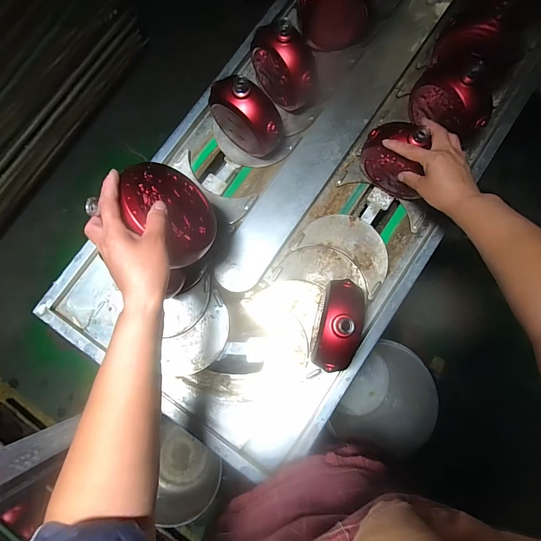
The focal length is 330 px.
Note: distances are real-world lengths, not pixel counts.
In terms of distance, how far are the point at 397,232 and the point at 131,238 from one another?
1.535 ft

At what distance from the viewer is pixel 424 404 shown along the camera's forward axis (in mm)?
869

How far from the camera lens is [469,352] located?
1.09 m

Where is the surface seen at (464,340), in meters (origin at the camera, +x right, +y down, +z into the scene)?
(0.651, 0.236, 1.102)

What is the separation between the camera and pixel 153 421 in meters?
0.32

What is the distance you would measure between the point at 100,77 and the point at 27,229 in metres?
0.66

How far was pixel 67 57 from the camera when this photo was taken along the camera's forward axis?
1.08 m

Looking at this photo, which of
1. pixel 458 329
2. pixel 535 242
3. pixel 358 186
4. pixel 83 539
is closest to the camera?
pixel 83 539

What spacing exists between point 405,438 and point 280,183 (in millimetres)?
723

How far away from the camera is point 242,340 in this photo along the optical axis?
59.9 centimetres

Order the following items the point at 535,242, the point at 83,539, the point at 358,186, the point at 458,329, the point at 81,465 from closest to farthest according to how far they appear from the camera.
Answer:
the point at 83,539
the point at 81,465
the point at 535,242
the point at 358,186
the point at 458,329

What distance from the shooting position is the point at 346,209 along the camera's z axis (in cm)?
61.8

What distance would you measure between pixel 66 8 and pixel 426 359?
5.434 ft

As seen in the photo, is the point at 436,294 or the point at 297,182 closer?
the point at 297,182

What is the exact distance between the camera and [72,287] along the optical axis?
0.61 metres

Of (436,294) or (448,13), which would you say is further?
(436,294)

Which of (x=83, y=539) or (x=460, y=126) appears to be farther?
(x=460, y=126)

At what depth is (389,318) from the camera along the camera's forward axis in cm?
56.7

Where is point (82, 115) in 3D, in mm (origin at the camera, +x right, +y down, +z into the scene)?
(-710, -587, 1239)

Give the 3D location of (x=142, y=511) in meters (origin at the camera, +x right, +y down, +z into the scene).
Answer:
(-0.112, 0.212, 0.288)

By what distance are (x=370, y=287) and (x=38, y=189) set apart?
134.5 cm

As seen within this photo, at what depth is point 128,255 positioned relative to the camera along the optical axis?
0.33 metres

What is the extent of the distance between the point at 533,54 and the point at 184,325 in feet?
2.79
